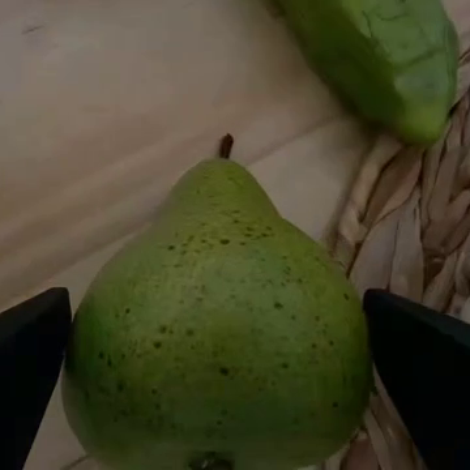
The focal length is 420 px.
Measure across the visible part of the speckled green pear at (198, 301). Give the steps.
Physical size ≈ 6.0 cm
Edges: (81, 301), (360, 301)
Apparent size = 360 - 81 = 279 px
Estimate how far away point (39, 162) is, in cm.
14.7
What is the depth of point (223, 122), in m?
0.16
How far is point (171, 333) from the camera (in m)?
0.08
